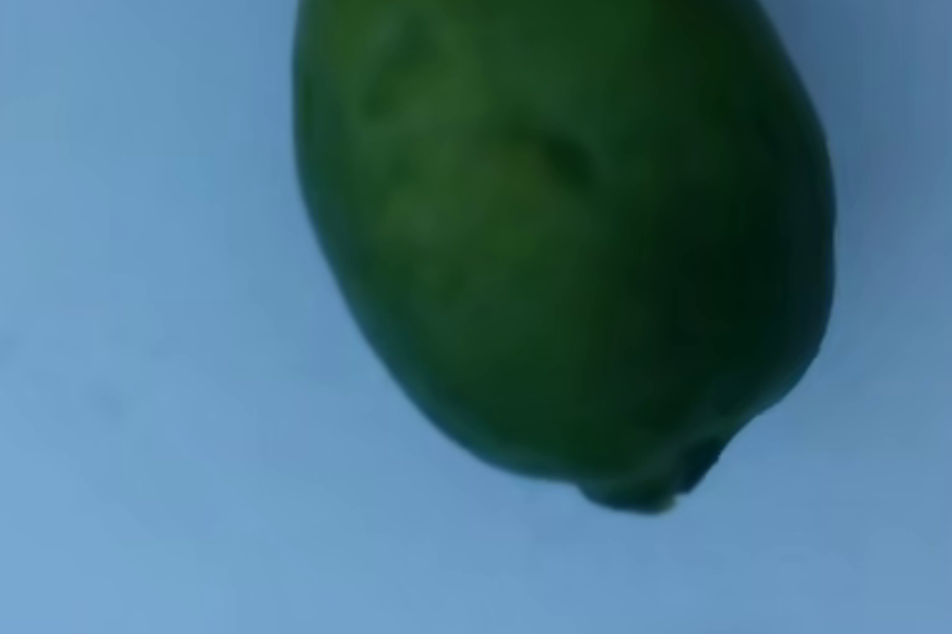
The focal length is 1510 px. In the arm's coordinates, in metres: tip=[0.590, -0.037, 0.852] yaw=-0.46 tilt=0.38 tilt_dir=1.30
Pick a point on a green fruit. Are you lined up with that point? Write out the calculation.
Green fruit: at (567, 187)
Where the gripper would land: (435, 355)
Gap right in the image ≈ 0.015 m
Gap up in the image ≈ 0.020 m
Image right, in the arm's axes = (cos(yaw), sin(yaw)) = (cos(-0.46), sin(-0.46)) = (0.896, -0.444)
Image up, in the arm's axes = (-sin(yaw), cos(yaw)) = (0.444, 0.896)
Move = gap right × image right + gap up × image up = 0.015 × (0.896, -0.444) + 0.020 × (0.444, 0.896) = (0.022, 0.011) m
New position = tip + move = (0.590, -0.037) + (0.022, 0.011) = (0.612, -0.026) m
Distance to move = √(0.022² + 0.011²) = 0.025 m
Lined up (within 0.02 m)? 0.025 ≥ 0.02, so no
